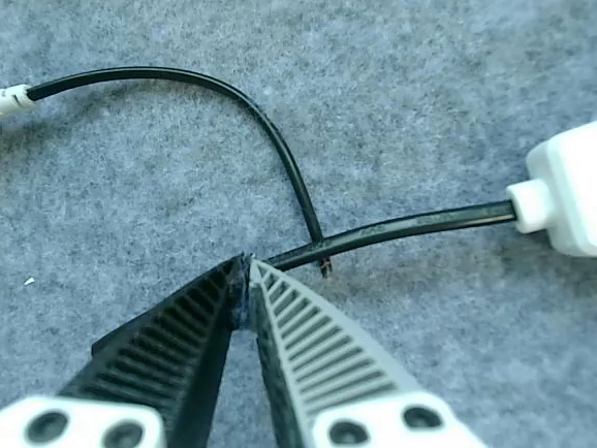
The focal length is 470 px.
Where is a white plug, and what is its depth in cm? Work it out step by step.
Location: (557, 201)
Opposite edges: (552, 137), (552, 245)
Size in pixels = 245 − 137 = 108 px
True size ≈ 2.6 cm
Distance from the camera = focal length × true size / size in pixels = 470 × 2.6 / 108 = 11.3 cm
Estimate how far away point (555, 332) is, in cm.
11.7
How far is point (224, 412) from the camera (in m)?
0.138
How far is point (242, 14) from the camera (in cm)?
14.4
